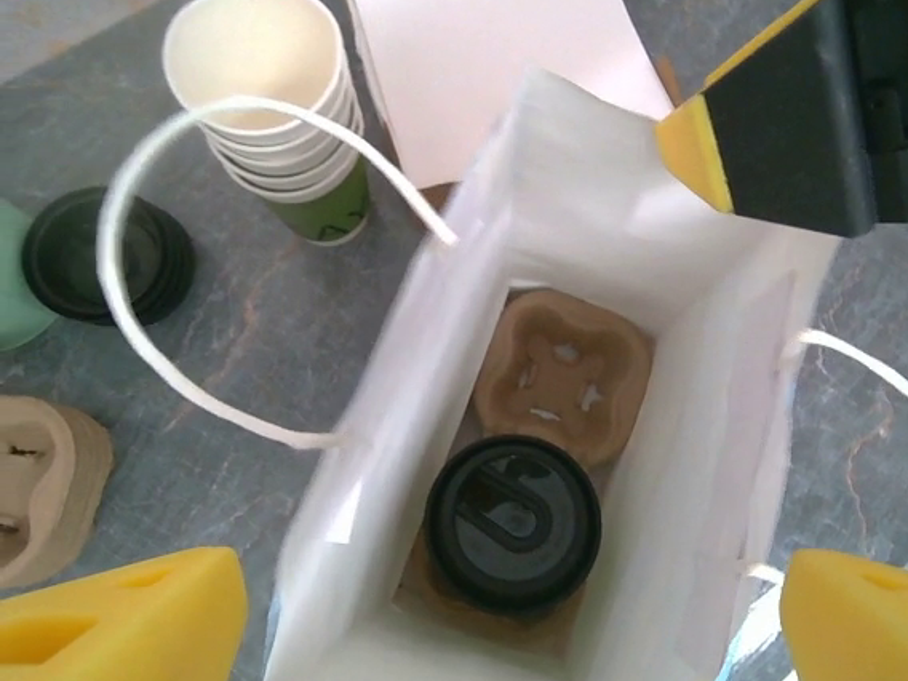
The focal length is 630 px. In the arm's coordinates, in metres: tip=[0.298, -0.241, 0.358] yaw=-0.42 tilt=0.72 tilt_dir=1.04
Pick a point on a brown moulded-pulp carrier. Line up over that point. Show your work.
Brown moulded-pulp carrier: at (568, 379)
Going straight down, the gripper lands at: (475, 535)
Error right in the picture ≈ 0.068 m
Error up in the picture ≈ 0.102 m
Picture right, in the arm's axes = (cos(yaw), sin(yaw)) = (cos(-0.42), sin(-0.42)) = (0.913, -0.408)
Picture up, in the arm's axes = (-sin(yaw), cos(yaw)) = (0.408, 0.913)
Move = error right × picture right + error up × picture up = 0.068 × (0.913, -0.408) + 0.102 × (0.408, 0.913) = (0.104, 0.065) m
New position = tip + move = (0.298, -0.241) + (0.104, 0.065) = (0.402, -0.176) m
Length of the move = √(0.104² + 0.065²) = 0.123 m
Lined up already (within 0.02 m)? 0.123 ≥ 0.02, so no
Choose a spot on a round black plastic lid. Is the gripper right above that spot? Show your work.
Round black plastic lid: at (512, 523)
Going straight down, the gripper lands at: (475, 535)
Error right in the picture ≈ 0.019 m
Error up in the picture ≈ 0.005 m
Picture right, in the arm's axes = (cos(yaw), sin(yaw)) = (cos(-0.42), sin(-0.42)) = (0.913, -0.408)
Picture up, in the arm's axes = (-sin(yaw), cos(yaw)) = (0.408, 0.913)
Move = error right × picture right + error up × picture up = 0.019 × (0.913, -0.408) + 0.005 × (0.408, 0.913) = (0.019, -0.003) m
New position = tip + move = (0.298, -0.241) + (0.019, -0.003) = (0.317, -0.244) m
Length of the move = √(0.019² + (-0.003)²) = 0.019 m
Lined up (within 0.02 m)? 0.019 < 0.02, so yes
